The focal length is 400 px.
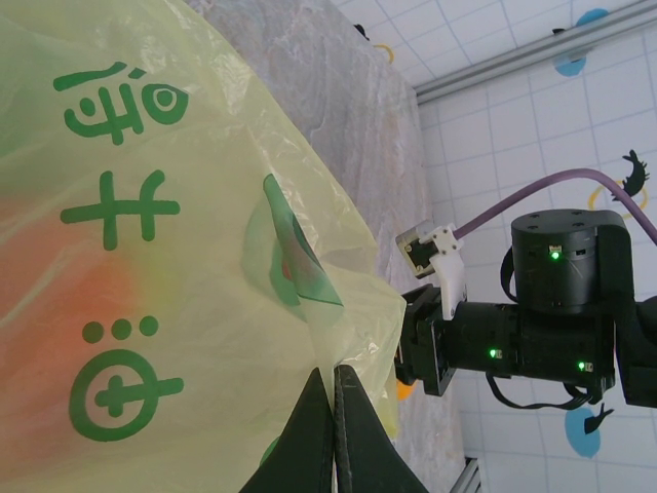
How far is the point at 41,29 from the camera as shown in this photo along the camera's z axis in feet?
0.649

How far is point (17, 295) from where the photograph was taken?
170 millimetres

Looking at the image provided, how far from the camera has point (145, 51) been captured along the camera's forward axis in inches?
8.54

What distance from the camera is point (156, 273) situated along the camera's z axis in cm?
20.2

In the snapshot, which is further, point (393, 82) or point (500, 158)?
point (500, 158)

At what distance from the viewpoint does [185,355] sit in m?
0.204

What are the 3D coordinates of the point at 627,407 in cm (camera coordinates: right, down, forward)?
(47.9, 25.3, 63.5)

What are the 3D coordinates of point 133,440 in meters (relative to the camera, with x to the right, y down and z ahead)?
(-0.090, 0.089, 0.186)

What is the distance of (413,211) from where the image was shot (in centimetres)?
67.0

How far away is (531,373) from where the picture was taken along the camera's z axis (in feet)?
0.953

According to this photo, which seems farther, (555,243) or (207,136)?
(555,243)

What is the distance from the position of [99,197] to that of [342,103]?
14.81 inches

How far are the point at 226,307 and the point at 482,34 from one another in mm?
685

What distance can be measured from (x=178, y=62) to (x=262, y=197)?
0.296 ft

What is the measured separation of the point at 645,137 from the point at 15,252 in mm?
823

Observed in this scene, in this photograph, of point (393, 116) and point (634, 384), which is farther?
point (393, 116)

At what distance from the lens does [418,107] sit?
848 mm
